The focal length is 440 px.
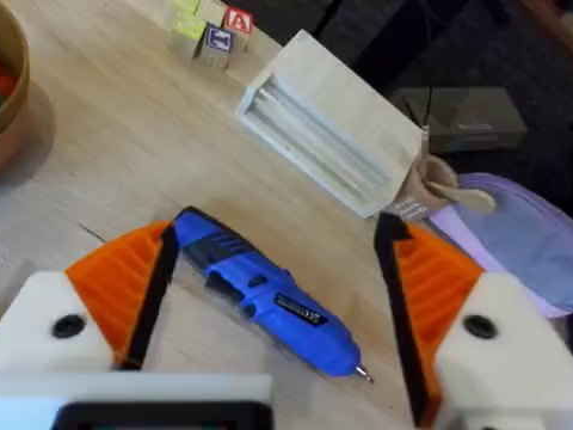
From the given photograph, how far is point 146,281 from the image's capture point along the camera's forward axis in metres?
0.139

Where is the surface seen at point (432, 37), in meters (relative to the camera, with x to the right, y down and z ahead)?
(0.445, -0.542, 1.351)

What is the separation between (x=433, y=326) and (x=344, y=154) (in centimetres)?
35.0

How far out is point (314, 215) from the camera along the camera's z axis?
1.505 ft

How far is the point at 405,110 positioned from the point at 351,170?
4.214 feet

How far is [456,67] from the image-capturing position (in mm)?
2082

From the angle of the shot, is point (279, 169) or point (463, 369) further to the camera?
point (279, 169)

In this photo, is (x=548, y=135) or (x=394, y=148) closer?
(x=394, y=148)

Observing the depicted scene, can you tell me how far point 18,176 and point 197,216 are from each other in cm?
15.2

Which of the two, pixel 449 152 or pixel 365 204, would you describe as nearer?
pixel 365 204

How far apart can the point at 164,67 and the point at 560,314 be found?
0.531 meters

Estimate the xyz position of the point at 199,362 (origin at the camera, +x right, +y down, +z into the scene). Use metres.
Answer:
(-0.072, 0.122, 0.359)

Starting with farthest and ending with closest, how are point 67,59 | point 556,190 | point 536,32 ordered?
point 536,32
point 556,190
point 67,59

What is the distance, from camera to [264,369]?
14.93 inches

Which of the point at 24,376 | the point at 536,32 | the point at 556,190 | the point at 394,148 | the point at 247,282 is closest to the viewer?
the point at 24,376

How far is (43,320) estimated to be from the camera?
0.373 feet

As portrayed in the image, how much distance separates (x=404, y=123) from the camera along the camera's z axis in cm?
48.8

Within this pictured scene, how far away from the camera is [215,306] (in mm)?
381

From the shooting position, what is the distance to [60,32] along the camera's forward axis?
1.365 ft

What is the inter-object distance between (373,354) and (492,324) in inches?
12.79

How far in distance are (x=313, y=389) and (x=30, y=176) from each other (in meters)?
0.305

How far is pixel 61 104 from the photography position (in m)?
0.390

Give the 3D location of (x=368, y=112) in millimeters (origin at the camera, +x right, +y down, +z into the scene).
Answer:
(87, -110, 473)
